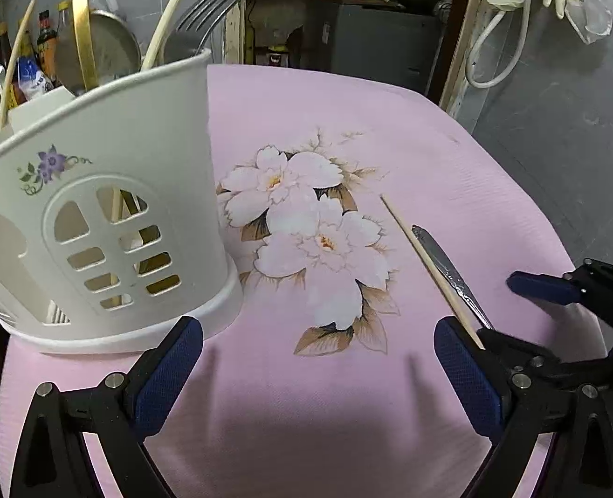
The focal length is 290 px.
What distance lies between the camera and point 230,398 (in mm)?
124

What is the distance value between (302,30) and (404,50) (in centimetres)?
60.4

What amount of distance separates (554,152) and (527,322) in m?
0.71

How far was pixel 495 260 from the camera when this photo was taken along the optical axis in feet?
0.63

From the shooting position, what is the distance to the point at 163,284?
0.359 feet

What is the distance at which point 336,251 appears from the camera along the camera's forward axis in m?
0.18

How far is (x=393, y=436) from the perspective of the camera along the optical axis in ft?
0.38

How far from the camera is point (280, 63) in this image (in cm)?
145.9

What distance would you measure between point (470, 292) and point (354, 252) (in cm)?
8.8

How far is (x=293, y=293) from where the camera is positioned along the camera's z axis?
0.16m

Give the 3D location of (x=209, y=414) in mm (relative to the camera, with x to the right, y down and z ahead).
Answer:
(-48, 81, 117)

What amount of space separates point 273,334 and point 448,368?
0.09 m

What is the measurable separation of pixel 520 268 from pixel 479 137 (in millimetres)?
887

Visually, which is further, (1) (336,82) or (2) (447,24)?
(2) (447,24)

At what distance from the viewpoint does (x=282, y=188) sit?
0.724ft

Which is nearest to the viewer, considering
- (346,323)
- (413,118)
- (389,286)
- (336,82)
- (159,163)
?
(159,163)

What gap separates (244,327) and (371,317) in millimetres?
72

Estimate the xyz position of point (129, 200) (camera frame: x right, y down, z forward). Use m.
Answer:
(-0.057, -0.015, 0.078)

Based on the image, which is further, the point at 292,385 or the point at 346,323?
the point at 346,323

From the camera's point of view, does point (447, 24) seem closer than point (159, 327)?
No

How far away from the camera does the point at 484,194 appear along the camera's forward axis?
24.4 centimetres

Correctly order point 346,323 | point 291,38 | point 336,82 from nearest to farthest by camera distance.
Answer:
point 346,323 < point 336,82 < point 291,38

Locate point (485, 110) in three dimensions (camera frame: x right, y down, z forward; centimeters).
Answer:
(62.3, -48.0, 76.9)
